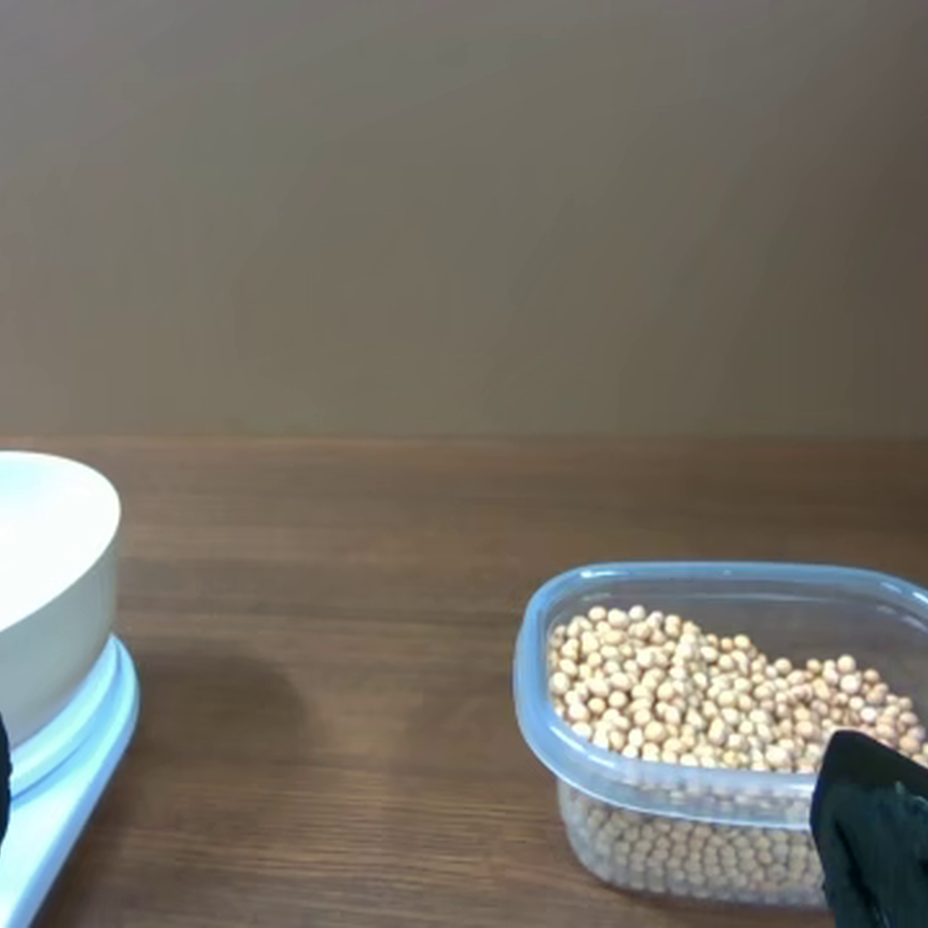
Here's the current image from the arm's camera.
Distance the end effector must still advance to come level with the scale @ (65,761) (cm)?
16.5
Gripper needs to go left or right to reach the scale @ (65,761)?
left
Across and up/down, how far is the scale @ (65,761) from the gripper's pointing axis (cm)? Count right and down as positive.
(-13.2, 16.1)
